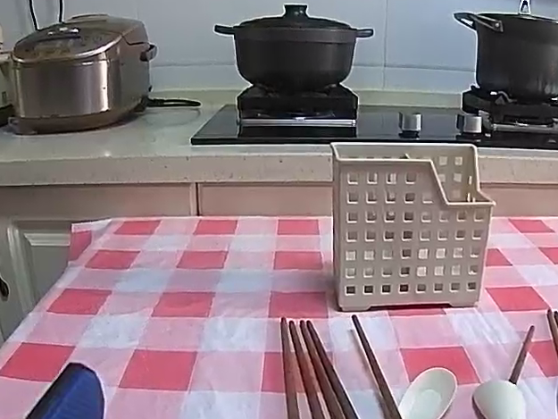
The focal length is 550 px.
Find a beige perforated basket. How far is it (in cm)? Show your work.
Pixel: (411, 212)
Endpoints: (334, 227), (489, 224)
Size in pixels = sqrt((489 - 334)**2 + (227 - 224)**2) = 155 px
Actual size ~ 14.5 cm
Depth = focal length * actual size / size in pixels = 550 * 14.5 / 155 = 51.5 cm
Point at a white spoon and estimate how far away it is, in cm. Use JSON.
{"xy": [500, 401], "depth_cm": 36.3}
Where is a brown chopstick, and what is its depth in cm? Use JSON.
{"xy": [386, 398], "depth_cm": 38.1}
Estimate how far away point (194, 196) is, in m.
0.78
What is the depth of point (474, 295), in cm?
52.8
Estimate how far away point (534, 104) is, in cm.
100.6
